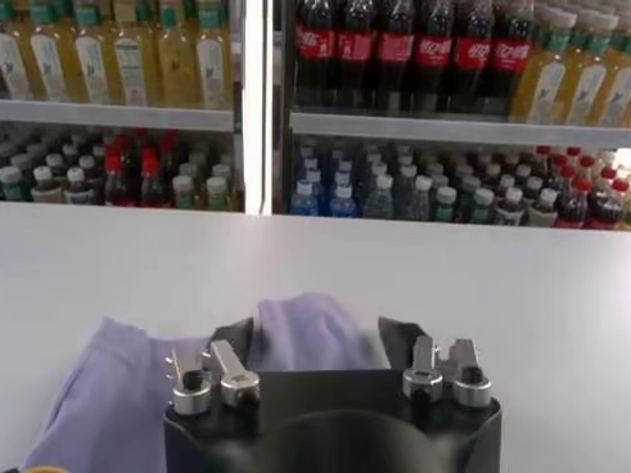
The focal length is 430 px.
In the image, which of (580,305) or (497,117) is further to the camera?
(497,117)

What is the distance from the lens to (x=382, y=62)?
0.773 m

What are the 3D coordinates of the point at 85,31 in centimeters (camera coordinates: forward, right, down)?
(73.7, -40.2, -35.8)

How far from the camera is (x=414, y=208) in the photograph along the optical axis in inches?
35.18

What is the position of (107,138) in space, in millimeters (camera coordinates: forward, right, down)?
(1020, -503, -237)

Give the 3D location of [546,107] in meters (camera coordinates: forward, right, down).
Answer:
(0.817, 0.440, -0.246)

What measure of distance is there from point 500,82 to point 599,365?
27.62 inches

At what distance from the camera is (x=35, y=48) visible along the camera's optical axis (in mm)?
743

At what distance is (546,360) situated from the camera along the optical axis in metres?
0.226

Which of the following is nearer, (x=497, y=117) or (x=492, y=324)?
(x=492, y=324)

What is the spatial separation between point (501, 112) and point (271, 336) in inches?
30.50

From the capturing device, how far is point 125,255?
0.275 m

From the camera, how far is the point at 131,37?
0.741m

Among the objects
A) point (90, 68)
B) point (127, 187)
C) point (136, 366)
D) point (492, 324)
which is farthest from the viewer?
point (127, 187)

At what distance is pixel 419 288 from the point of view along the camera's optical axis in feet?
0.879

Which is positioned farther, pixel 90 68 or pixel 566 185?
pixel 566 185

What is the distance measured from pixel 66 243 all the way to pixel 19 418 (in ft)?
0.435

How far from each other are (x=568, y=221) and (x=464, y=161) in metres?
0.271

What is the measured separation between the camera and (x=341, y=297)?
255 millimetres

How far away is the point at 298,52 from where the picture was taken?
759 millimetres

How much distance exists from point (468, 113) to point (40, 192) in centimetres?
86.6

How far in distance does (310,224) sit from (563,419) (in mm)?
197

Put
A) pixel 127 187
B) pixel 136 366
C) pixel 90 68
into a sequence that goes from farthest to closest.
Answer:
pixel 127 187
pixel 90 68
pixel 136 366
